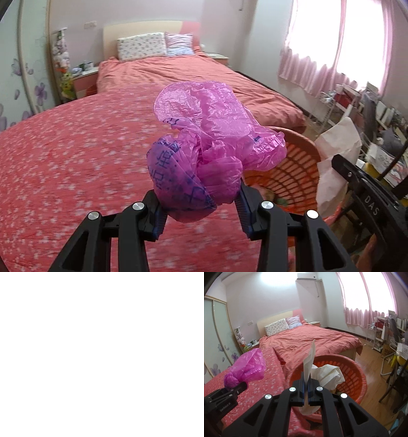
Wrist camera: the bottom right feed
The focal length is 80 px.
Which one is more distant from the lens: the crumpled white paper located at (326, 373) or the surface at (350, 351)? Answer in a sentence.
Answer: Of the pair the crumpled white paper located at (326, 373) and the surface at (350, 351), the one farther out is the surface at (350, 351).
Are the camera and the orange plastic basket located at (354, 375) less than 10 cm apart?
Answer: no
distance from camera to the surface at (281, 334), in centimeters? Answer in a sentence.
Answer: Measured from the camera, the surface at (281, 334) is 190.1 cm away.
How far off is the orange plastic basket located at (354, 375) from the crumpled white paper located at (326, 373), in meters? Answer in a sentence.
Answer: A straight line from the crumpled white paper located at (326, 373) to the orange plastic basket located at (354, 375) would be 0.227 m long.
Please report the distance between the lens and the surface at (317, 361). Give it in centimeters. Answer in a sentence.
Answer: The surface at (317, 361) has a depth from the camera of 35.8 cm.
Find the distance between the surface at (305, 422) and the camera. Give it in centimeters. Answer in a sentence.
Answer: From the viewpoint of this photo, the surface at (305, 422) is 14.6 cm away.
